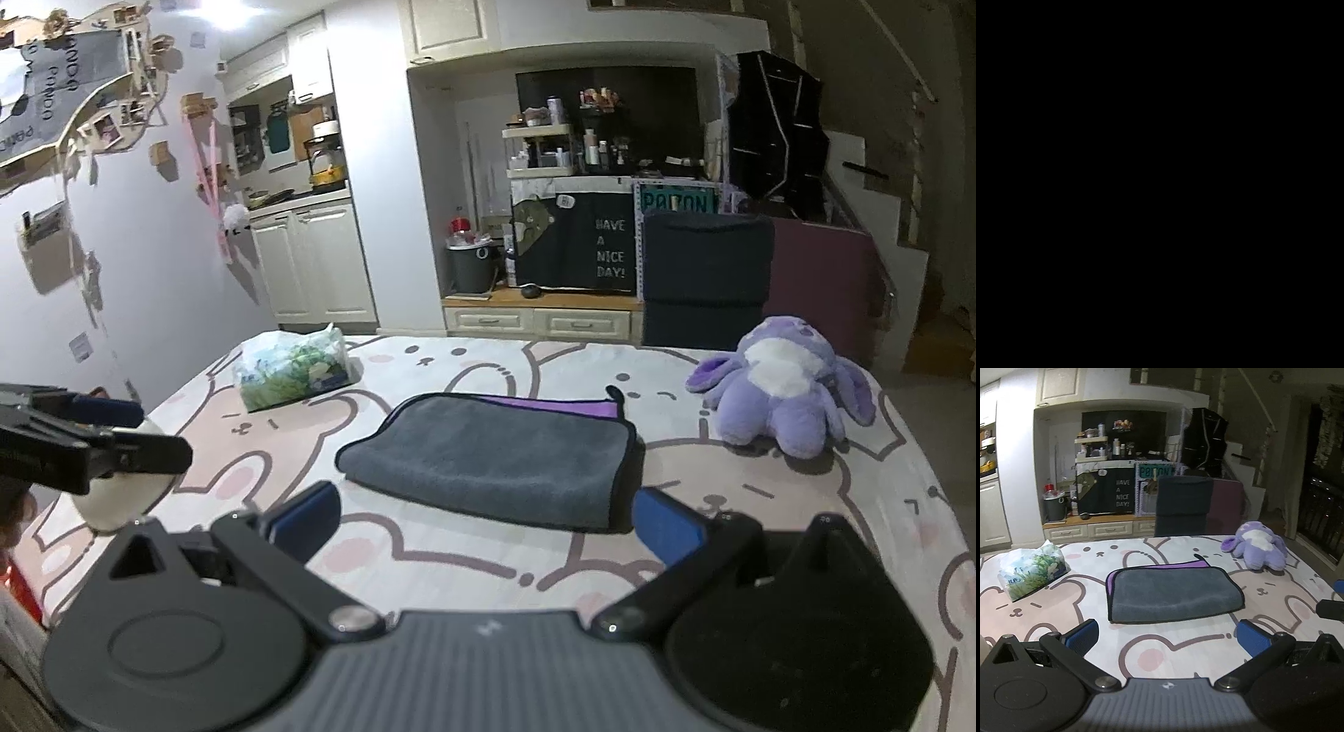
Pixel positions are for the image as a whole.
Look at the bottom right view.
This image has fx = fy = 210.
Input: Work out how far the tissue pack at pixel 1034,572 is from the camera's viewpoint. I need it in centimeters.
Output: 42.8
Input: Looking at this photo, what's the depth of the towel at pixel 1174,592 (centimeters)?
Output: 46.9
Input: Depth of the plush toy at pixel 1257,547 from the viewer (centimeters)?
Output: 58.7
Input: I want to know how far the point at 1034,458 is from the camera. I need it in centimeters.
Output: 161.7
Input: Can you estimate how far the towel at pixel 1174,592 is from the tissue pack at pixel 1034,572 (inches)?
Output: 13.3
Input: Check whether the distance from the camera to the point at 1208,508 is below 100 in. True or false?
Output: True
